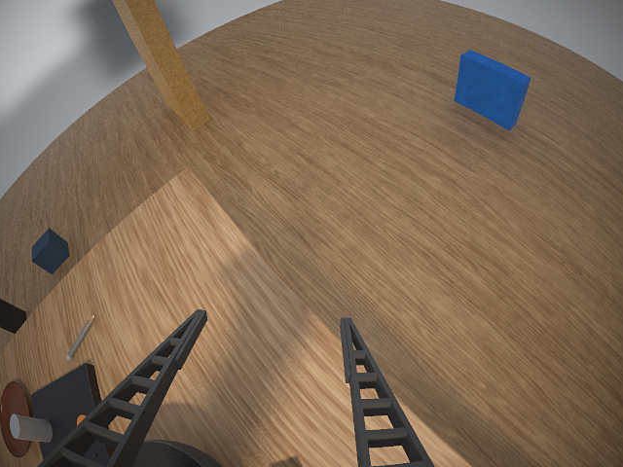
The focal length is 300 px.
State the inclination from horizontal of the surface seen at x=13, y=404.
around 0°
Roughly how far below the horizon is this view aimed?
around 57°
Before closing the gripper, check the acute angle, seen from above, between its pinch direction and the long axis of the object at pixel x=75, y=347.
around 60°
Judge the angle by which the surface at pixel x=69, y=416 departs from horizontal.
around 0°
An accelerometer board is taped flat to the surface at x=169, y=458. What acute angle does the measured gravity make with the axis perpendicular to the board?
around 50°
